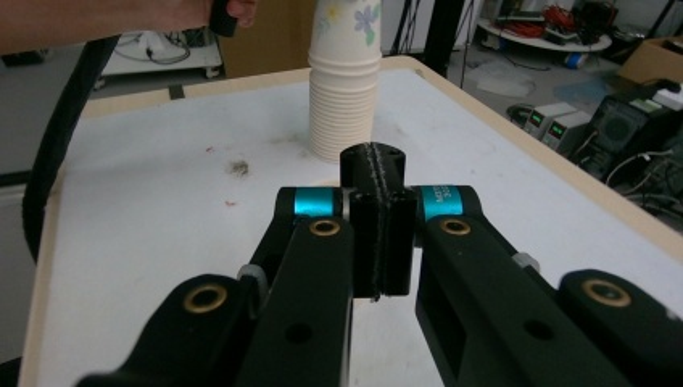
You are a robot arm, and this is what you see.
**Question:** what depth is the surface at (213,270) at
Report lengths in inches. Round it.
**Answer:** I'd say 11 inches.

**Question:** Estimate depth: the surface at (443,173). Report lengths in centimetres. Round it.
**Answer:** I'd say 40 centimetres.

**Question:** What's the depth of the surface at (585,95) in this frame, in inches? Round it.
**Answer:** 82 inches from the camera.

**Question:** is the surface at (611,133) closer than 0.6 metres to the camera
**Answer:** no

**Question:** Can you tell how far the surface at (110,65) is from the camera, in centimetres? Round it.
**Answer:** Maybe 174 centimetres.

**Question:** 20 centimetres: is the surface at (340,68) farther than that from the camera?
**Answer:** yes

